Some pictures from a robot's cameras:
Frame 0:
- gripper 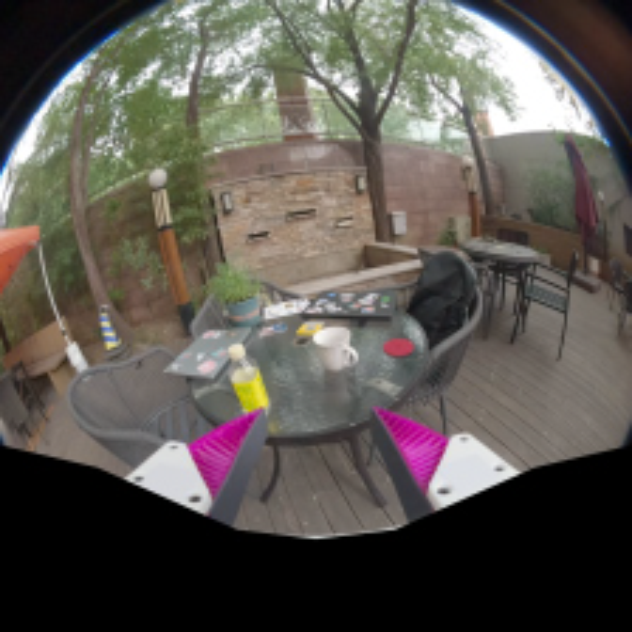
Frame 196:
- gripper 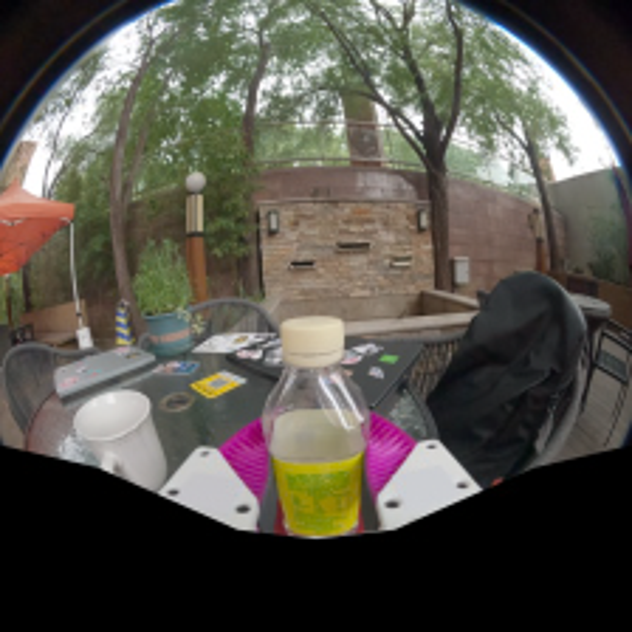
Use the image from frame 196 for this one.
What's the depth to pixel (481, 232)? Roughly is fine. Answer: 3.6 m.
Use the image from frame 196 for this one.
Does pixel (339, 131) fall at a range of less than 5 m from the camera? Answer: Yes.
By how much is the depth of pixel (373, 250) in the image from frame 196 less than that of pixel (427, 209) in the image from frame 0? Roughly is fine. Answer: 1.0 m.
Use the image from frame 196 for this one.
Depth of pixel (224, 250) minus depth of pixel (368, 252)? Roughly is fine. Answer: -0.7 m.
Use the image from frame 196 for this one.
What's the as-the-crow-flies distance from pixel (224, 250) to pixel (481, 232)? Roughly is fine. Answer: 4.2 m.
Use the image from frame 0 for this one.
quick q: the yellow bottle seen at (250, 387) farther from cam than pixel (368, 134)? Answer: No.
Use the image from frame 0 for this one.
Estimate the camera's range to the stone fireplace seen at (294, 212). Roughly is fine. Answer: 3.7 m.
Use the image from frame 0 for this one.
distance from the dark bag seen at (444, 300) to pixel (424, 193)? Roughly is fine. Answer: 4.6 m.
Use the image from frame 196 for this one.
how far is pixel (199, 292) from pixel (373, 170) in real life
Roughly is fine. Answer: 3.1 m.
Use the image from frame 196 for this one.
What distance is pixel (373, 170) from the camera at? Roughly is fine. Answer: 3.3 m.
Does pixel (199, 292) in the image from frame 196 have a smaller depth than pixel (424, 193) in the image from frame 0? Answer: Yes.
